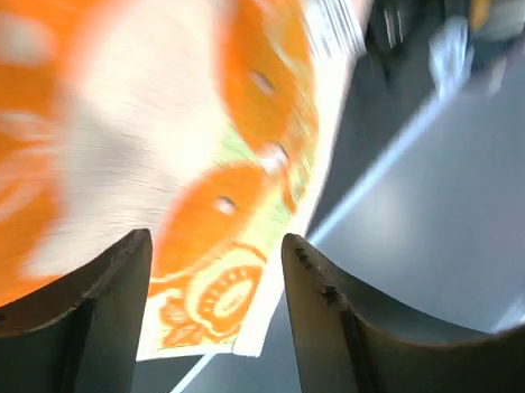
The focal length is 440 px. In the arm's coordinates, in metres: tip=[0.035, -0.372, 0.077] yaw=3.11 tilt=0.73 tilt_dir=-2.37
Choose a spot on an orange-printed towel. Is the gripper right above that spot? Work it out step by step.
Orange-printed towel: pixel (79, 80)
Spot straight below the gripper: (137, 184)
Gap right in the image ≈ -0.023 m
Gap up in the image ≈ 0.049 m
Image right, in the arm's axes = (cos(yaw), sin(yaw)) = (cos(3.11), sin(3.11)) = (-1.000, 0.032)
Image up, in the arm's axes = (-sin(yaw), cos(yaw)) = (-0.032, -1.000)
Move = gap right × image right + gap up × image up = -0.023 × (-1.000, 0.032) + 0.049 × (-0.032, -1.000) = (0.021, -0.050) m
Goal = tip + move = (0.035, -0.372) + (0.021, -0.050) = (0.056, -0.422) m
Length of the move = √(0.021² + (-0.050)²) = 0.054 m
Lined up (within 0.02 m)? 0.054 ≥ 0.02, so no
